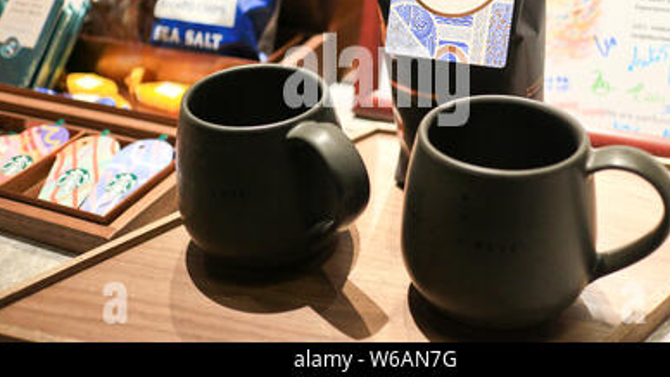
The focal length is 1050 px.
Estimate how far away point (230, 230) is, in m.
0.54
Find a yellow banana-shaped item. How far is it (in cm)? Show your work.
Pixel: (156, 92)
Endpoints: (126, 80), (180, 102)
Span in the image = sqrt((180 - 126)^2 + (102 - 80)^2) = 58 px
Physical span ≈ 4.2 cm
Distance = focal length * physical span / span in the image = 1050 * 4.2 / 58 = 76.0 cm
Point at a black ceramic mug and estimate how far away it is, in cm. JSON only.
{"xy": [513, 210], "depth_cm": 48.5}
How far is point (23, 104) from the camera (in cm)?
71.0
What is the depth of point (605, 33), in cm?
68.2
